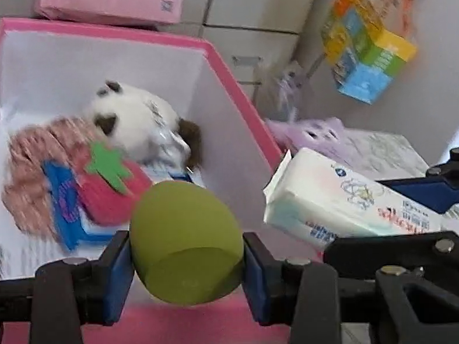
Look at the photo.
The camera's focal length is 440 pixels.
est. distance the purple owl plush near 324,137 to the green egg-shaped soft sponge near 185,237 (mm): 387
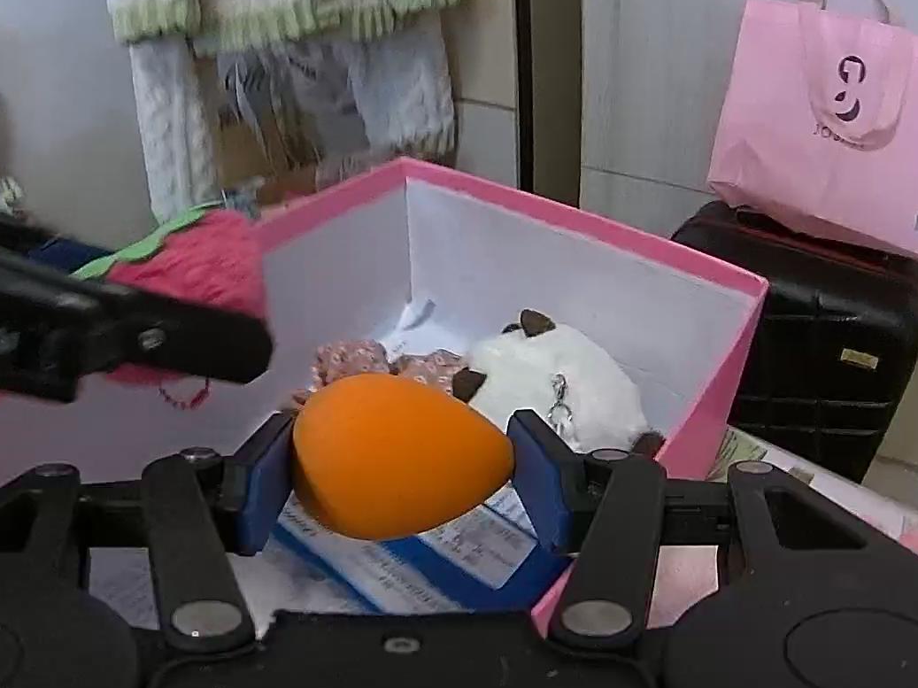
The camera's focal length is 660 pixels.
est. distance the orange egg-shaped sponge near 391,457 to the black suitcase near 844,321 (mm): 702
